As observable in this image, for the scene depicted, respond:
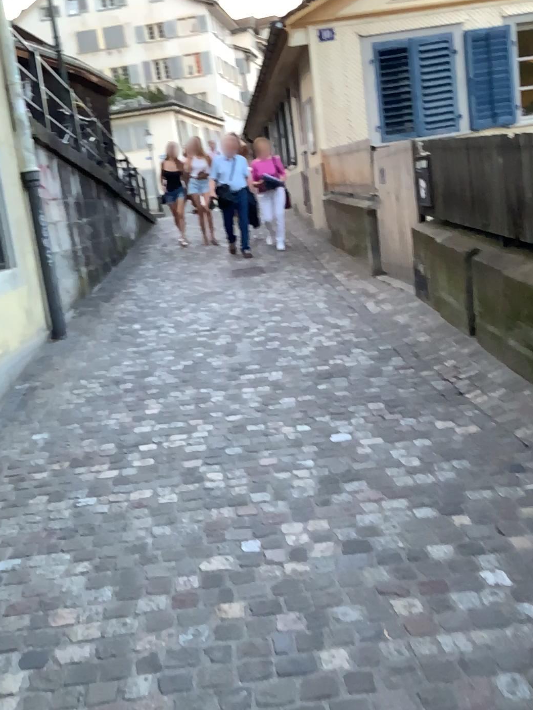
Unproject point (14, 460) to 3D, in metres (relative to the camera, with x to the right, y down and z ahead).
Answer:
(-1.25, 0.52, 4.08)

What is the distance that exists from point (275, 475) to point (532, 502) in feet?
3.56

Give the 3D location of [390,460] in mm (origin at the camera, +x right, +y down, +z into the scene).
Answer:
(543, 464, 3579)

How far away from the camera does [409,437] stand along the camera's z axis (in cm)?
382

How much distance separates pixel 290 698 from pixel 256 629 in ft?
1.10

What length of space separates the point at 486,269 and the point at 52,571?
2.97 meters

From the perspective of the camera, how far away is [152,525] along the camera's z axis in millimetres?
3162

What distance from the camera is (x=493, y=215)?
4816 mm

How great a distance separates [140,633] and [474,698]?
3.21 feet

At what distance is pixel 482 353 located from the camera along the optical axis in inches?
193

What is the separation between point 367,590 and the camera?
2.54 metres

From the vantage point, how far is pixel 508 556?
8.75ft

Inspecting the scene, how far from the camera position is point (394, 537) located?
2881 millimetres

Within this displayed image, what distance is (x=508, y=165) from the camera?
175 inches

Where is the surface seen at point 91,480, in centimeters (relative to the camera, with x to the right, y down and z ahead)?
(-79, 56, 370)

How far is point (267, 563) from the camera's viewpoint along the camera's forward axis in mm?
2773
